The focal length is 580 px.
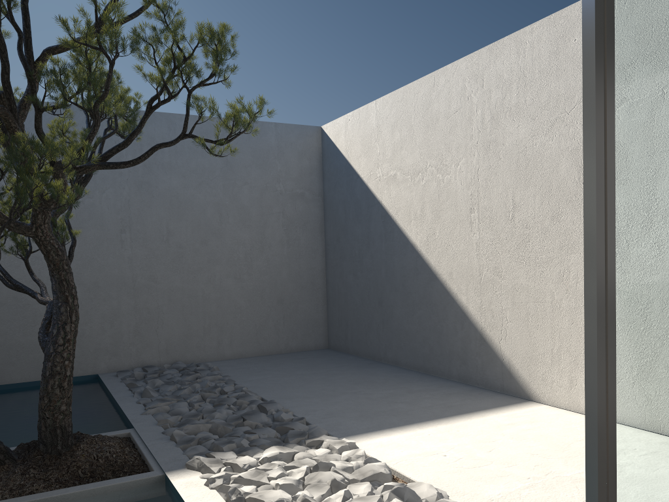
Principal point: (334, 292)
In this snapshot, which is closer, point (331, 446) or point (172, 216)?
point (331, 446)

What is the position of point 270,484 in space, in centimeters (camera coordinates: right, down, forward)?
(-32, 94, 284)

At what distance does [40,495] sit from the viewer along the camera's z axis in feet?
9.32

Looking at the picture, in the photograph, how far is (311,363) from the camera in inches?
245

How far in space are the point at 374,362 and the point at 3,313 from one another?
3.71 metres

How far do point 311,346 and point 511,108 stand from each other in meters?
3.83

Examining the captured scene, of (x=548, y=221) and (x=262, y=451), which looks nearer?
(x=262, y=451)

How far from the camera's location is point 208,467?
3065 mm

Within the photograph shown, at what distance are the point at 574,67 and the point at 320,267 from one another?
395cm

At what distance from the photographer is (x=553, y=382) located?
4.17m

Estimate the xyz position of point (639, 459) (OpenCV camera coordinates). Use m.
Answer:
(0.48, 0.26, 0.91)

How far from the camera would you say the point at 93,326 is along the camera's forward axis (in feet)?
19.6

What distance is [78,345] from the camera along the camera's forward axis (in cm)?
591

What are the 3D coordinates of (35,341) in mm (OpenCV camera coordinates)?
(-2964, 481, 5730)

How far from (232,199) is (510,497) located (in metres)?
4.88

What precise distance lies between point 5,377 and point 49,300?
2.88m

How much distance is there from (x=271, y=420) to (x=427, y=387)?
1502 millimetres

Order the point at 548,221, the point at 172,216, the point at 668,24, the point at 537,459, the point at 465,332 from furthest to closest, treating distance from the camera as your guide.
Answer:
the point at 172,216, the point at 465,332, the point at 548,221, the point at 537,459, the point at 668,24

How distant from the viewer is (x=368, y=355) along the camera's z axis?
253 inches

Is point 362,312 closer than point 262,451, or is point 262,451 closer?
point 262,451

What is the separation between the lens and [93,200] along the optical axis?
19.5ft

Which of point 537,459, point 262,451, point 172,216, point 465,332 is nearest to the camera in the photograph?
point 537,459

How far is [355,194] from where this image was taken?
6.48 meters
